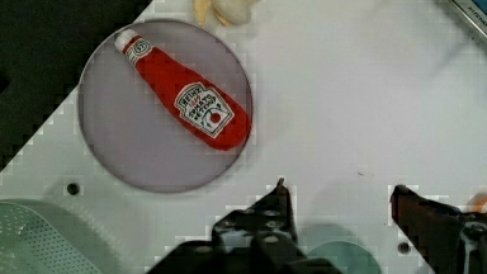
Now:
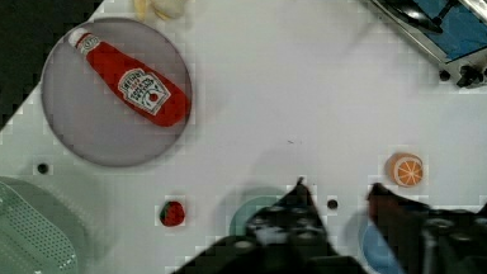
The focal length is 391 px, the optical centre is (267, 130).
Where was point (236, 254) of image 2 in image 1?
on the gripper
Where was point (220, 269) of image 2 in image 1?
on the gripper
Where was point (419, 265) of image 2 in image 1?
on the gripper
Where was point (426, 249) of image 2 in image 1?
on the gripper
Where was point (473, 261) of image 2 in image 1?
on the gripper
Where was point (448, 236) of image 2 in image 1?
on the gripper
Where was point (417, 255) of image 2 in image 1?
on the gripper
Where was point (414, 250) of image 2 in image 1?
on the gripper
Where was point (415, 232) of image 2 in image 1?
on the gripper
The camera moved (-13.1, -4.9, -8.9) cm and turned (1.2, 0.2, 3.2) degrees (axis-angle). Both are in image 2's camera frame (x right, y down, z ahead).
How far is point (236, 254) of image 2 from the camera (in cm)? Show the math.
Match in image 1: it moves with the camera, so can't triangulate
Depth ≈ 10.9 cm
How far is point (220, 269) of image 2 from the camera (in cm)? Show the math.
Match in image 1: it moves with the camera, so can't triangulate
Depth ≈ 10.2 cm
